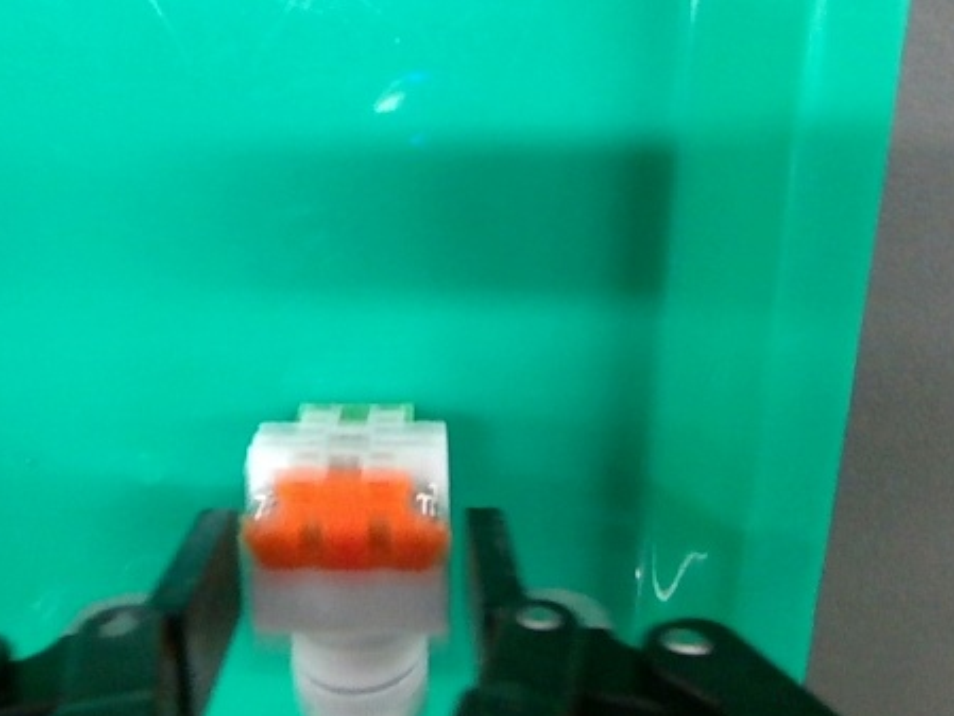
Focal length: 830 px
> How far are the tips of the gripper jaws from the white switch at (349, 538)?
I estimate 2.6cm.
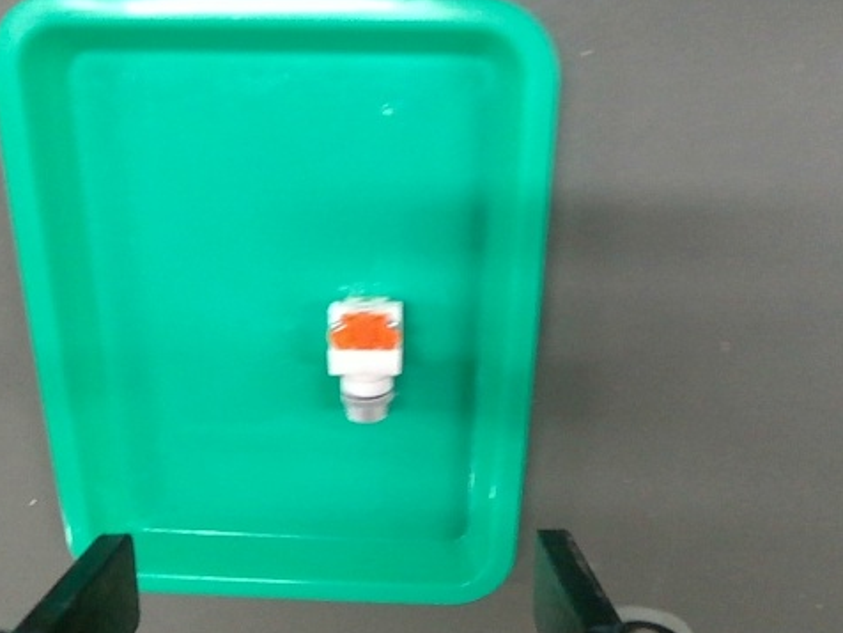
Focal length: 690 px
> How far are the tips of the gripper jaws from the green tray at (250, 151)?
I estimate 24.7cm.
